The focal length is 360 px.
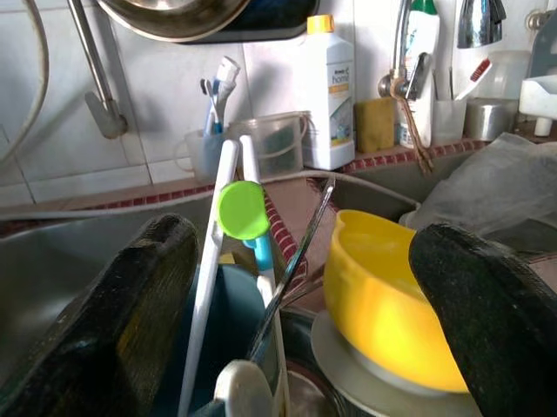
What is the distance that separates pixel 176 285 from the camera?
0.277 ft

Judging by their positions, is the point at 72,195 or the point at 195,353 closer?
the point at 195,353

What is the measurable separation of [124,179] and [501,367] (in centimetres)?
60.5

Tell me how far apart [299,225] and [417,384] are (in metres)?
0.25

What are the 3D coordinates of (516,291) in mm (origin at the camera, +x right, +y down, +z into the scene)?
(44, 16, 64)

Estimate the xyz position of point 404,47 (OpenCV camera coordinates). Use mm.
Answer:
(205, -266, 577)

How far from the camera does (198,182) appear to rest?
565 mm

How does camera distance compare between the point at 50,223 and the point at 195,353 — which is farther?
the point at 50,223

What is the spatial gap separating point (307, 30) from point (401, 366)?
0.53 meters

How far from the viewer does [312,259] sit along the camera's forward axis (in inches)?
13.06

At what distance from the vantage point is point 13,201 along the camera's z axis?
55.3 centimetres

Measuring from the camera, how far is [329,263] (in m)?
0.18

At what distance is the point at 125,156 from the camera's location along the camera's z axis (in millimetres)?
571

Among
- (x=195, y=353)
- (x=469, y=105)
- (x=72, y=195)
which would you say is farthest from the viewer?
(x=469, y=105)

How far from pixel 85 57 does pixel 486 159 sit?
0.64m

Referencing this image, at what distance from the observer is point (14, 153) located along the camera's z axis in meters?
0.52

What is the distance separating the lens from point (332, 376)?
0.576ft

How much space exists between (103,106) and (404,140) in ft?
1.62

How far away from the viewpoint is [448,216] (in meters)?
0.54

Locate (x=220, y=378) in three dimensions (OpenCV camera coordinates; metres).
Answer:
(-0.017, 0.049, 0.100)

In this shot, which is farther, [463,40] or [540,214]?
[540,214]

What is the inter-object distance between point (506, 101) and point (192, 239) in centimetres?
69.9

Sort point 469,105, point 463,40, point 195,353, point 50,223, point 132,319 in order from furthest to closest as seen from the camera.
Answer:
point 469,105
point 50,223
point 463,40
point 195,353
point 132,319
